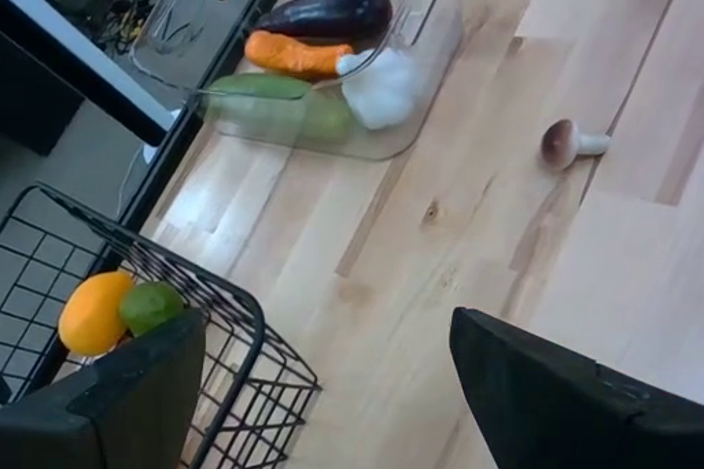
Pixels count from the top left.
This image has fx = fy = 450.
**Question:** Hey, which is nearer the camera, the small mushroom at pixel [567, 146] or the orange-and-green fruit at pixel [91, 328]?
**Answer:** the small mushroom

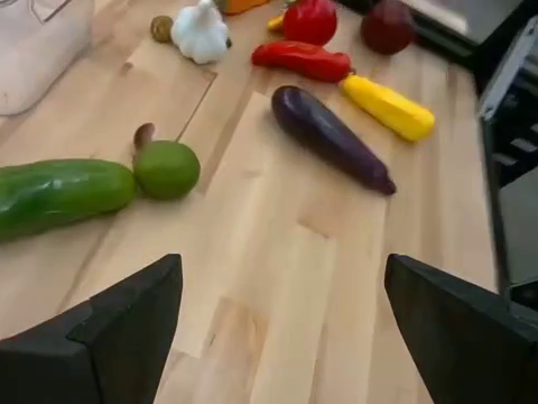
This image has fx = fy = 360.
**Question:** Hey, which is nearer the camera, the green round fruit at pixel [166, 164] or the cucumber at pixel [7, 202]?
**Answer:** the cucumber

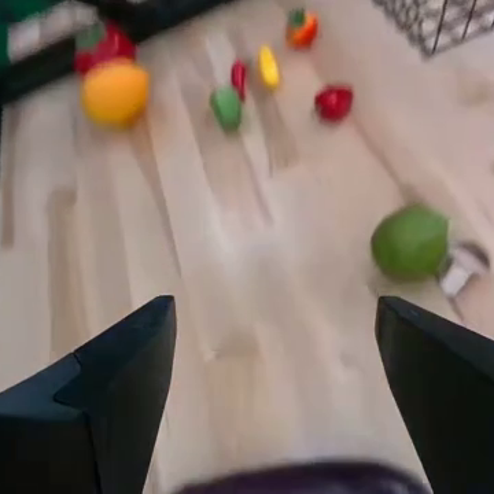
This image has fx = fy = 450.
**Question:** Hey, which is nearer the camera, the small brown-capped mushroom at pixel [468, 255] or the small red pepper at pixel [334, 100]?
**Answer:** the small brown-capped mushroom

